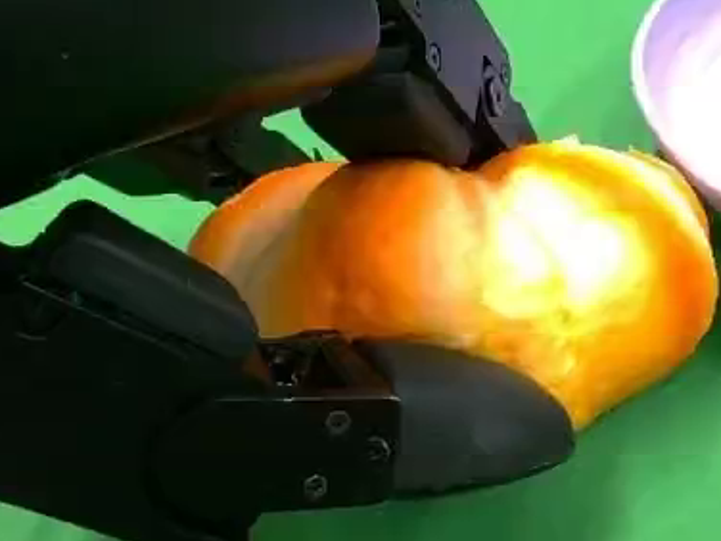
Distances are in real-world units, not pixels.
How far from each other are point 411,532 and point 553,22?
212 mm

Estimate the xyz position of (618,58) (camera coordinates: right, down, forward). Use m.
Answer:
(0.084, -0.070, 0.243)

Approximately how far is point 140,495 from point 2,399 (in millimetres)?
18

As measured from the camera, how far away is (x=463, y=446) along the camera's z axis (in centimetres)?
9.6

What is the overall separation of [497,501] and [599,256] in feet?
0.153

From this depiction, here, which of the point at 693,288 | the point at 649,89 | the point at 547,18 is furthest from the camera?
the point at 547,18

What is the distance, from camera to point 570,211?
0.123 metres

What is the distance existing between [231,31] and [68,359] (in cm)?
3.8

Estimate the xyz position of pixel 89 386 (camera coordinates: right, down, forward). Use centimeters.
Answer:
(-2.9, 1.2, 8.1)

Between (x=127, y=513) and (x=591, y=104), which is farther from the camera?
(x=591, y=104)

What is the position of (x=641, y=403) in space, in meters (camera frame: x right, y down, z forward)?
(0.052, 0.025, 0.139)

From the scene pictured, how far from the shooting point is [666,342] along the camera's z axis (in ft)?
0.403

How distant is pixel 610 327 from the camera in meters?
0.119

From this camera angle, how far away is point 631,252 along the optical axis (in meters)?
0.122

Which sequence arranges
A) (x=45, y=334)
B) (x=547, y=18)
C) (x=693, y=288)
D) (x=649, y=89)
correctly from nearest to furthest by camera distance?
(x=45, y=334) < (x=693, y=288) < (x=649, y=89) < (x=547, y=18)

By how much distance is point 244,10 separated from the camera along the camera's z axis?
75 millimetres

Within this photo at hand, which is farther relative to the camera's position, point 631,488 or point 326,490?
point 631,488

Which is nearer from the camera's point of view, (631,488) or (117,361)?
(117,361)

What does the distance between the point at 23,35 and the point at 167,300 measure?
34 millimetres

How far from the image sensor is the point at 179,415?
84mm

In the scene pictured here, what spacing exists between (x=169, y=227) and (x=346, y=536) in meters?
0.125

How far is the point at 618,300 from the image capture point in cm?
11.9

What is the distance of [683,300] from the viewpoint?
123mm
